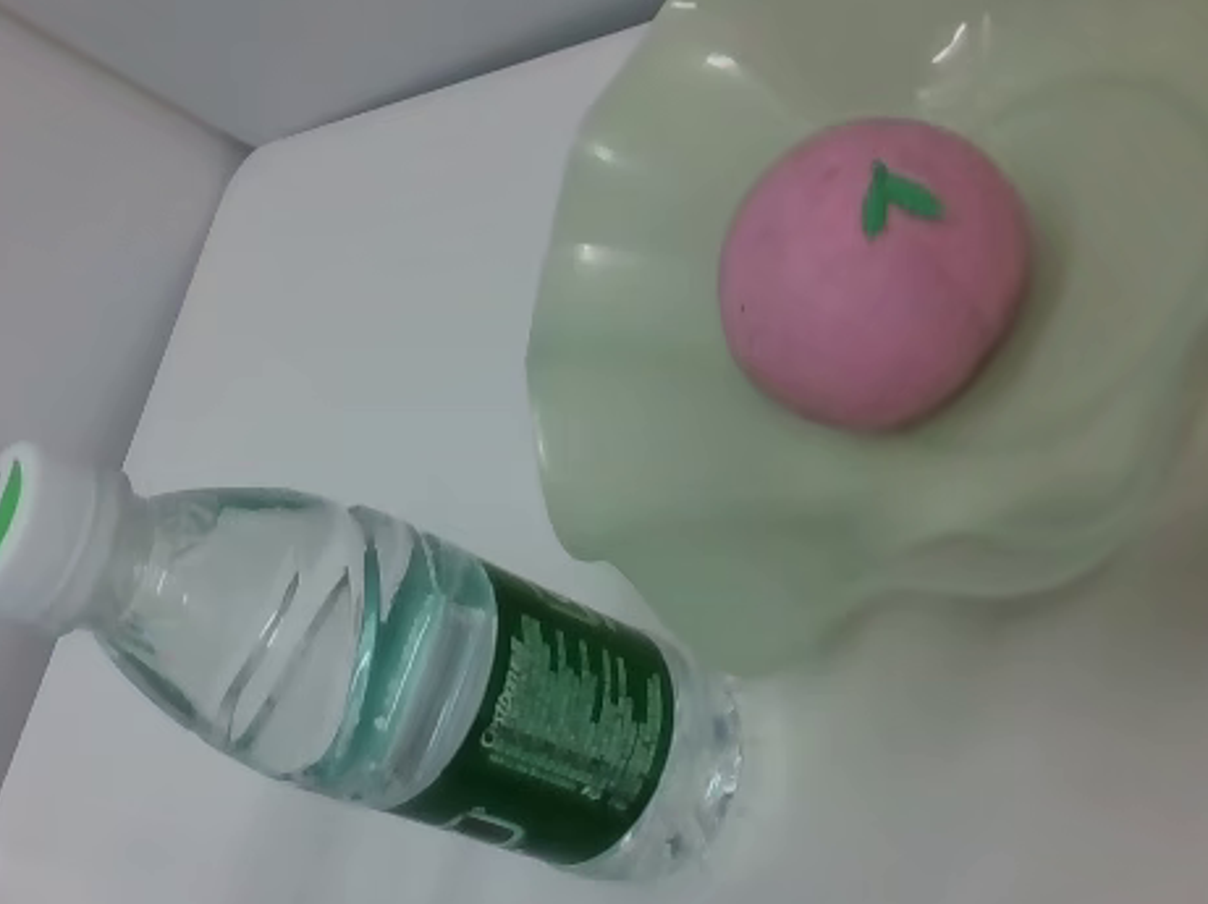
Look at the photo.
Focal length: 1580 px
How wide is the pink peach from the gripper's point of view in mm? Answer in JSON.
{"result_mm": 61}
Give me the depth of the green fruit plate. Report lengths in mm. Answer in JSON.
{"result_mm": 354}
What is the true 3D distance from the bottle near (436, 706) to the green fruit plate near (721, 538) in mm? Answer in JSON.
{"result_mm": 79}
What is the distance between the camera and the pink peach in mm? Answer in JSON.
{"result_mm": 326}
